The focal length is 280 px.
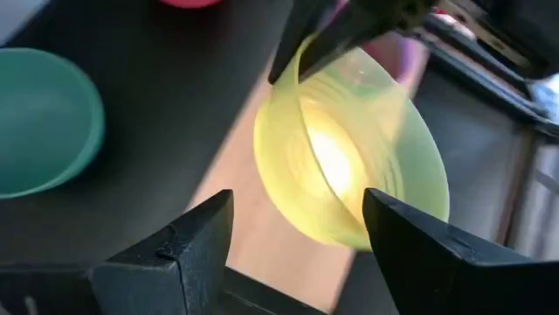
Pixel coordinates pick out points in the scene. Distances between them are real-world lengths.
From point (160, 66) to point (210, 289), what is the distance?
0.366 meters

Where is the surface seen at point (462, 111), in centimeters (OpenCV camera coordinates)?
(31.1, -7.9, 47.7)

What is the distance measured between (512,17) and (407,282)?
0.388ft

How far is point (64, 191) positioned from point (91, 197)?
30mm

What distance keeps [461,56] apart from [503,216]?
10.81 inches

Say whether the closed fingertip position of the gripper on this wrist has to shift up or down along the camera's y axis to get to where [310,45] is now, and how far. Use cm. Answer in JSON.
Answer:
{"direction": "up", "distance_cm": 7.6}

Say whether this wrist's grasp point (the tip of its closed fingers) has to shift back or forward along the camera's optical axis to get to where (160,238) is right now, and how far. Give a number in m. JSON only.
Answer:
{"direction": "back", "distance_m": 0.041}

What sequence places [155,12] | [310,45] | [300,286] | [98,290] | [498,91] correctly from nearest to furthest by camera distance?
1. [98,290]
2. [310,45]
3. [300,286]
4. [155,12]
5. [498,91]

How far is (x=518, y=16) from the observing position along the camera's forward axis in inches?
4.31

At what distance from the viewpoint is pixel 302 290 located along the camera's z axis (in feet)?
1.044

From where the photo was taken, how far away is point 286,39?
0.499ft

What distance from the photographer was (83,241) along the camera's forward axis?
317 mm

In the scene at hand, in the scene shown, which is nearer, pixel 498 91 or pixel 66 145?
pixel 66 145

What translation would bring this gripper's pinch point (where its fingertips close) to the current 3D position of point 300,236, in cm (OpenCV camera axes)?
(1.5, 7.2, 22.2)

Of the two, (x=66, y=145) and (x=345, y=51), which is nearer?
(x=345, y=51)

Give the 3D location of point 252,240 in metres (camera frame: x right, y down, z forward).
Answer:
(-0.028, 0.091, 0.320)

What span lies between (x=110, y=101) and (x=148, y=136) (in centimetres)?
6.6

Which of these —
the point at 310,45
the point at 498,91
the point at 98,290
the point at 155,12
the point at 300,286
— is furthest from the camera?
the point at 498,91

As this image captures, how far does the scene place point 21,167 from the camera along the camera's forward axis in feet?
1.002

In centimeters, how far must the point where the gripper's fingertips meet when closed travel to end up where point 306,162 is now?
2.9

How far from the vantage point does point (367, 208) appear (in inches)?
4.07

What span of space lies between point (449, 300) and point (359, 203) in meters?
0.132

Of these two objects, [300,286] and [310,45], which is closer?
[310,45]

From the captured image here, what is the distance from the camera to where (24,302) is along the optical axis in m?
0.036

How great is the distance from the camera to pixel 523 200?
461 millimetres

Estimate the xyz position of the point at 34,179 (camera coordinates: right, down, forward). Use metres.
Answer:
(-0.259, 0.023, 0.300)

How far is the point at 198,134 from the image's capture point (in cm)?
37.0
